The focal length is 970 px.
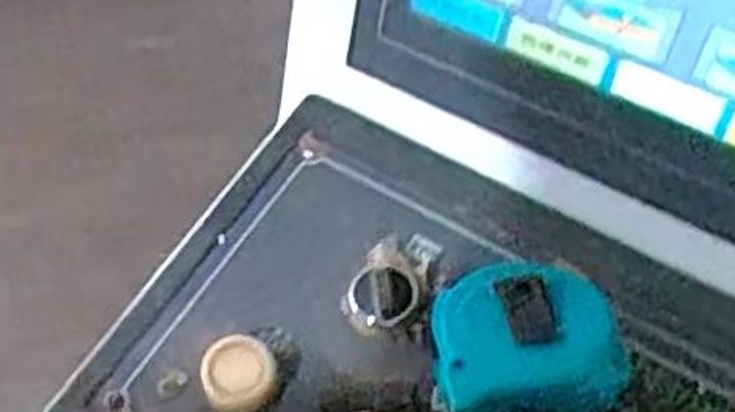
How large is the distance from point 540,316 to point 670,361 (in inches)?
2.44

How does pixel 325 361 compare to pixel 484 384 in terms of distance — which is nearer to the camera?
pixel 484 384

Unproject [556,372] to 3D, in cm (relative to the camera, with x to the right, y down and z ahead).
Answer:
(6.6, 5.9, 34.8)

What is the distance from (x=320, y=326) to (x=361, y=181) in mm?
75

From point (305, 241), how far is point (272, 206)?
0.080ft

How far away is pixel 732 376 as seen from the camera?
0.38 metres

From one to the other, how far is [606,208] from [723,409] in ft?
0.31

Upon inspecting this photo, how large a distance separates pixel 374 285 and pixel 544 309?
6.9cm

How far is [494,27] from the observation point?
15.29 inches

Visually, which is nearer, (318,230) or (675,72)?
(675,72)

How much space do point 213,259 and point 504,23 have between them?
15.8cm

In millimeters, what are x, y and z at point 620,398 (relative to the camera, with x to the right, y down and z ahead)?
(89, 68, 352)

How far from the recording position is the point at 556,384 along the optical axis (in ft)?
1.14

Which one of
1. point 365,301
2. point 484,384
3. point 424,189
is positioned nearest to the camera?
point 484,384

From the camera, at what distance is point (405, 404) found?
37.2 centimetres

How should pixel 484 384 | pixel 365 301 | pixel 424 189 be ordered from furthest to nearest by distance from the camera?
pixel 424 189 > pixel 365 301 > pixel 484 384

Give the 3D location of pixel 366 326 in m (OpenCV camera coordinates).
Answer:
(0.000, 0.049, 0.395)

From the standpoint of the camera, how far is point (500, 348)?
1.160 ft

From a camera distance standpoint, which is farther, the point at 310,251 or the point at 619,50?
the point at 310,251

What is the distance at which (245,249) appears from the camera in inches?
16.57

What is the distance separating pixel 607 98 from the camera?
38.2cm

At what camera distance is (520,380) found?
0.35 meters

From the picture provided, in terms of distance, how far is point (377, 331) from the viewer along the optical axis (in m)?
0.39
